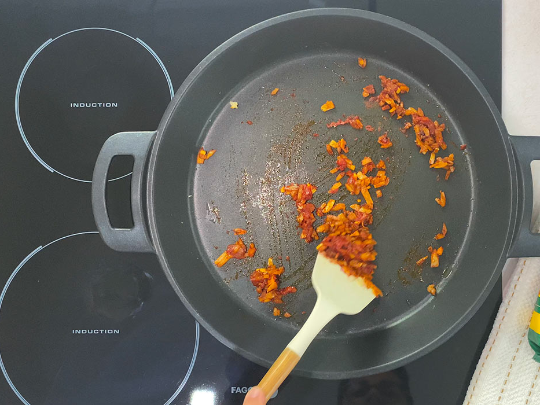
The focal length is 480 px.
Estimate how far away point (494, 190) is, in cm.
42.8
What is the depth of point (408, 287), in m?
0.436
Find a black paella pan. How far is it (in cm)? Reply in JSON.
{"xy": [297, 155], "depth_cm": 43.3}
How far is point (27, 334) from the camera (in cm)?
40.2
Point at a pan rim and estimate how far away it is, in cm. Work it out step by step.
Pixel: (399, 27)
Edge pixels: (185, 83), (488, 294)
Span in the image = sqrt((488 - 185)^2 + (294 - 83)^2) = 369 px
Real span: about 28.9 cm
Distance = focal length * real span / span in the image = 480 * 28.9 / 369 = 37.6 cm
